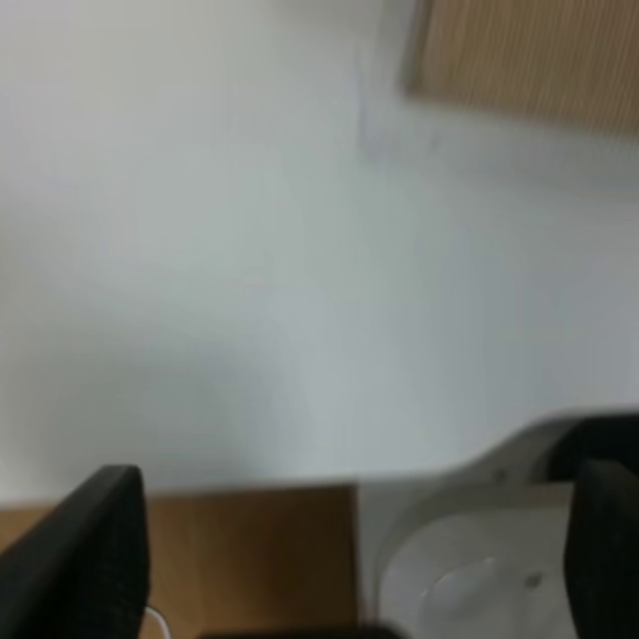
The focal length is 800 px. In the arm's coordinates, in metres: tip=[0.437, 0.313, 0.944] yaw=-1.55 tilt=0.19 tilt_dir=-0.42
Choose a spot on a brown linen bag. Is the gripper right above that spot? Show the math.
Brown linen bag: at (589, 68)
Going straight down, the gripper lands at: (295, 266)
Error right in the picture ≈ 0.112 m
Error up in the picture ≈ 0.081 m
Picture right, in the arm's axes = (cos(yaw), sin(yaw)) = (cos(-1.55), sin(-1.55)) = (0.021, -1.000)
Picture up, in the arm's axes = (-sin(yaw), cos(yaw)) = (1.000, 0.021)
Move = error right × picture right + error up × picture up = 0.112 × (0.021, -1.000) + 0.081 × (1.000, 0.021) = (0.083, -0.110) m
New position = tip + move = (0.437, 0.313) + (0.083, -0.110) = (0.520, 0.203) m
Length of the move = √(0.083² + (-0.110)²) = 0.138 m
Lined up (within 0.02 m)? 0.138 ≥ 0.02, so no
